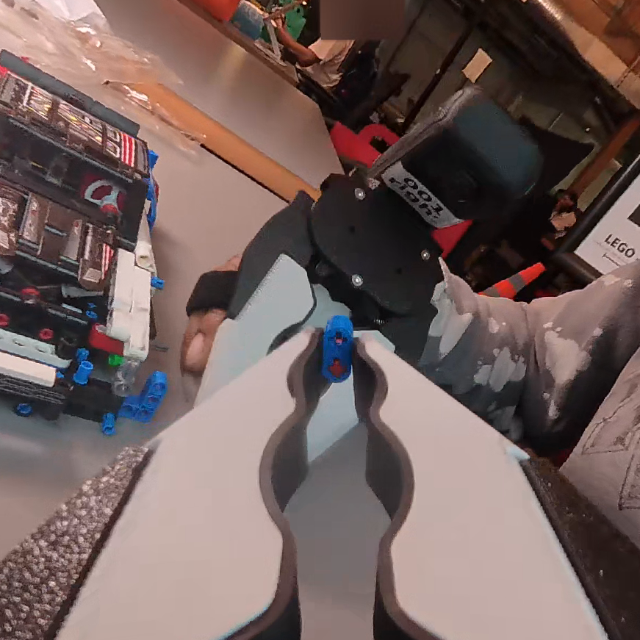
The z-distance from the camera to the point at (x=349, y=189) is 28.9 cm.
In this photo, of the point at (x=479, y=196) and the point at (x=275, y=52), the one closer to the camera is the point at (x=479, y=196).
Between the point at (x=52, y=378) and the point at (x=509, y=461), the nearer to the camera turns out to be the point at (x=509, y=461).
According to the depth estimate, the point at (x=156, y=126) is 65.1 cm from the camera.
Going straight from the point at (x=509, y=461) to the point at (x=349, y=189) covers 21.5 cm.
